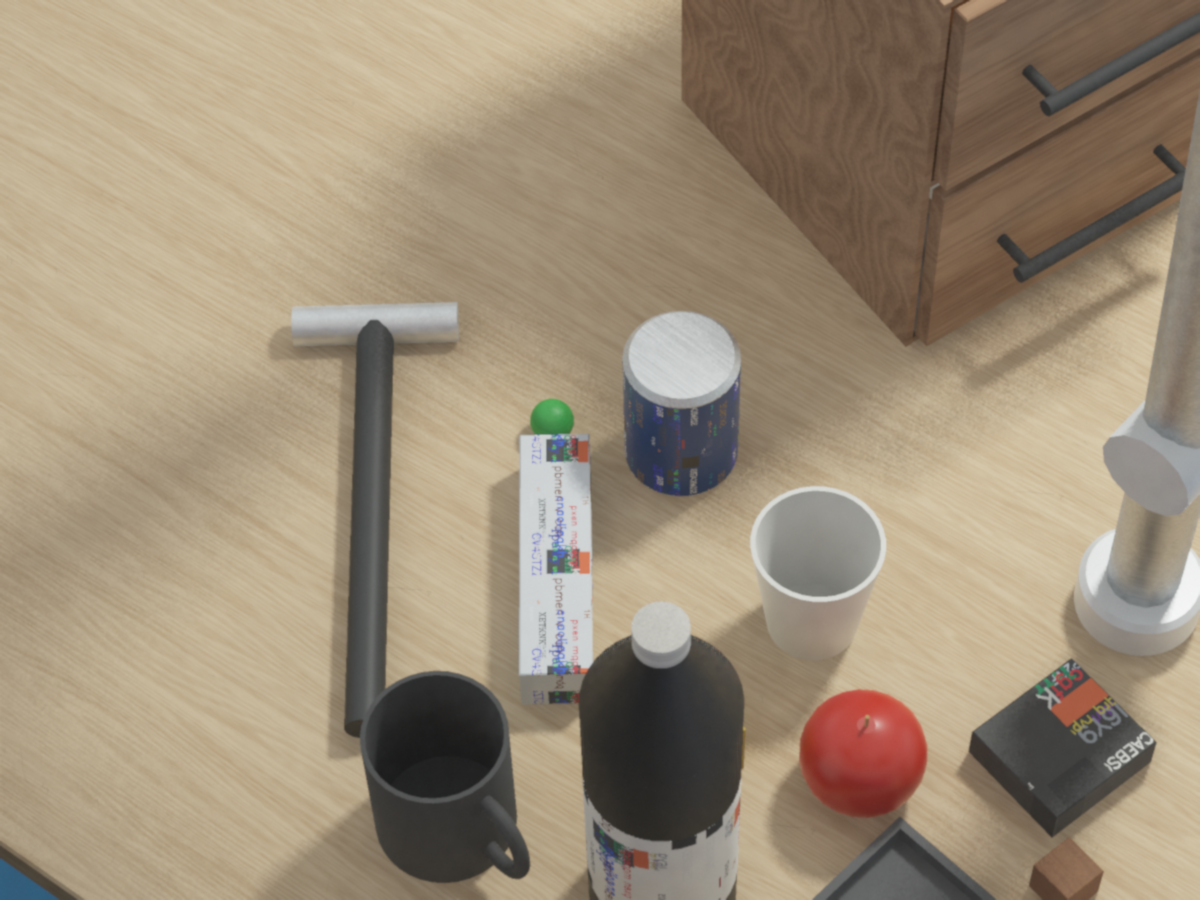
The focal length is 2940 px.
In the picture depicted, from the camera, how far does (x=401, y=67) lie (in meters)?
2.11

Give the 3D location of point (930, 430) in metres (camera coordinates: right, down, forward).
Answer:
(0.217, -0.013, 1.930)

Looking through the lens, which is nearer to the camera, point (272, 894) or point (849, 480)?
point (272, 894)

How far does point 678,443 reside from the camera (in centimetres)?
184.8

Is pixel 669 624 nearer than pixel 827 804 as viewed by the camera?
Yes

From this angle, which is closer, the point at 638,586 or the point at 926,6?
the point at 926,6

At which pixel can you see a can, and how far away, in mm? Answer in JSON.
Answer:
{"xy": [681, 403], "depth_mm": 1815}

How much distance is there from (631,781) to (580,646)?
26.2 cm

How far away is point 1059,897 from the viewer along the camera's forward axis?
171.9 cm

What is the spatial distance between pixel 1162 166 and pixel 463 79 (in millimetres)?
499

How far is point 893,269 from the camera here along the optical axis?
1923 mm

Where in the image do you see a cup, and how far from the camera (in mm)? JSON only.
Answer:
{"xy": [816, 563], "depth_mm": 1848}

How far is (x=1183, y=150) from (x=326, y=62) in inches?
24.04

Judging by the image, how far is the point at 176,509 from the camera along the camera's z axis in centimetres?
190.7

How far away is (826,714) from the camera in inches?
68.60

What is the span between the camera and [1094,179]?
75.84 inches

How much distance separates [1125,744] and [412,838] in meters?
0.43

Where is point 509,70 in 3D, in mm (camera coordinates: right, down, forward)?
(-65, -272, 2109)

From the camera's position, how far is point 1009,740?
1772 millimetres
